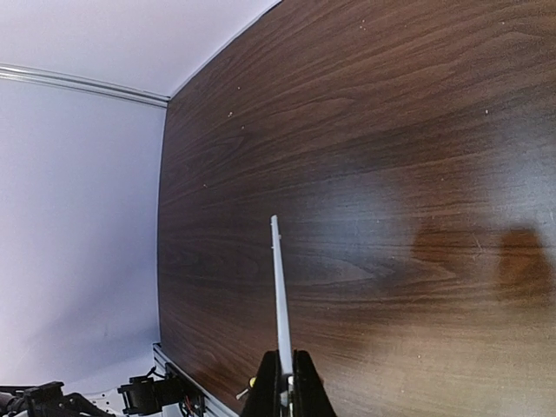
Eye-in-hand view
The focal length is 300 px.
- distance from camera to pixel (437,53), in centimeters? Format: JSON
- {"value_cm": 23.0}
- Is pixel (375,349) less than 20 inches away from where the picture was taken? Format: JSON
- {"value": true}
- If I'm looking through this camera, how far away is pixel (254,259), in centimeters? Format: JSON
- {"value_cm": 41.1}
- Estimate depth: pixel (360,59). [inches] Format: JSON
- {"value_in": 11.8}
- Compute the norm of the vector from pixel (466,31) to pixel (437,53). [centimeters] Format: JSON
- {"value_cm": 3.9}
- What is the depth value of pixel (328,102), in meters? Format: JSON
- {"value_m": 0.330}
